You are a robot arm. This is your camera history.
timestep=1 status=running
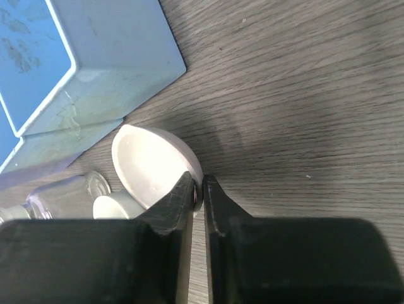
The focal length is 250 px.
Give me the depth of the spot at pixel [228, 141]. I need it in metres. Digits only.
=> 0.142
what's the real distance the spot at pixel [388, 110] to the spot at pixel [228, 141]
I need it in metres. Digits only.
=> 0.075
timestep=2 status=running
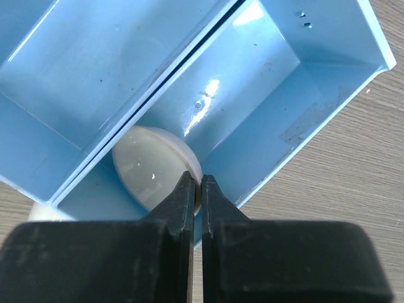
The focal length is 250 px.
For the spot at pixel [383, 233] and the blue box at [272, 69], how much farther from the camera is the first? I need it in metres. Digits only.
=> 0.087
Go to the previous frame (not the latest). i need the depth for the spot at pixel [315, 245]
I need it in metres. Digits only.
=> 0.032
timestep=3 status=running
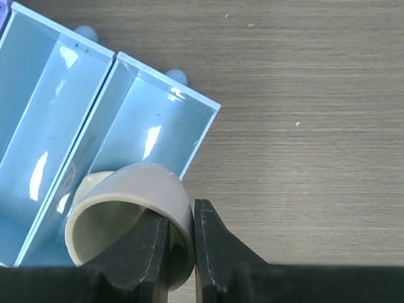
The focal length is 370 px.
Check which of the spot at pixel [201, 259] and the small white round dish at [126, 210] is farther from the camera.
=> small white round dish at [126, 210]
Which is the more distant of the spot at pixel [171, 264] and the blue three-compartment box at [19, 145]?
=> blue three-compartment box at [19, 145]
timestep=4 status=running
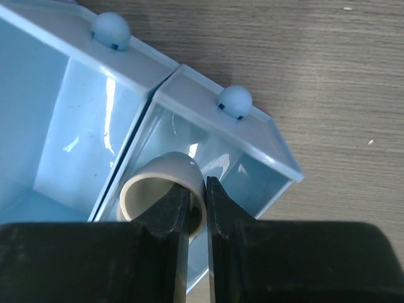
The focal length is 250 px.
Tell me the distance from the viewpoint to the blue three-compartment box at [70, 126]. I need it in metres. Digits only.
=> 0.194
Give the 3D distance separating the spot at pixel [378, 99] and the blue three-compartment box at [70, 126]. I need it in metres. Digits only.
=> 0.225
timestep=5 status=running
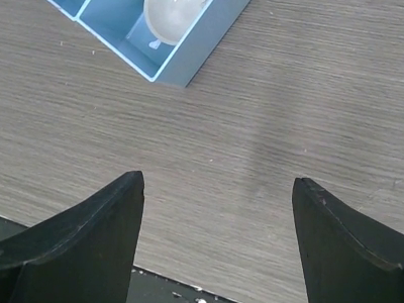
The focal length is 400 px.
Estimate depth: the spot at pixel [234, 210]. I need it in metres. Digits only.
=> 0.322
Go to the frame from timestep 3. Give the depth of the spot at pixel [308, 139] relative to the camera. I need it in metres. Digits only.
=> 0.316
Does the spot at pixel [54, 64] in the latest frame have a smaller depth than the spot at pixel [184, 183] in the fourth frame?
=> No.
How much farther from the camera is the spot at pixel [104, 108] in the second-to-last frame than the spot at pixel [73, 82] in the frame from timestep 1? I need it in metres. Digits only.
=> 0.085
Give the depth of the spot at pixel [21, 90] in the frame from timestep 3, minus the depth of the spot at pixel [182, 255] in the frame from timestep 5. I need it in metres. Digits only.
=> -0.046
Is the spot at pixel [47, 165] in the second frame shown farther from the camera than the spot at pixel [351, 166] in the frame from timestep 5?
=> No.
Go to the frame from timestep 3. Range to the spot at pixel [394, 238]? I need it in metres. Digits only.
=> 0.321
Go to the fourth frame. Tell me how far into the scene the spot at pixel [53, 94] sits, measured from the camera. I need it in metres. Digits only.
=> 0.177
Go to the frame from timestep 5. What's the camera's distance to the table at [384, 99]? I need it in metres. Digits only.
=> 0.284
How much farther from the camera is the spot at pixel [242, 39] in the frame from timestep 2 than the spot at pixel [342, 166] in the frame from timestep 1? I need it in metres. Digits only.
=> 0.068
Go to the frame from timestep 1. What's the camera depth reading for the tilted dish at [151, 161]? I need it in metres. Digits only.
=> 0.158
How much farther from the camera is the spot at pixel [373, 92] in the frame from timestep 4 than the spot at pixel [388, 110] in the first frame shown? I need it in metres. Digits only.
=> 0.066
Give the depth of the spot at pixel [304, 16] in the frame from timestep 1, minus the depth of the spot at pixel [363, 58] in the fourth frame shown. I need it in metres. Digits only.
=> -0.049
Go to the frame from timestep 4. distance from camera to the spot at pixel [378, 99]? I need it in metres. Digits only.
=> 0.163
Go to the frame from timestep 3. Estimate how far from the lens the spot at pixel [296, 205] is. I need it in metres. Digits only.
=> 0.319
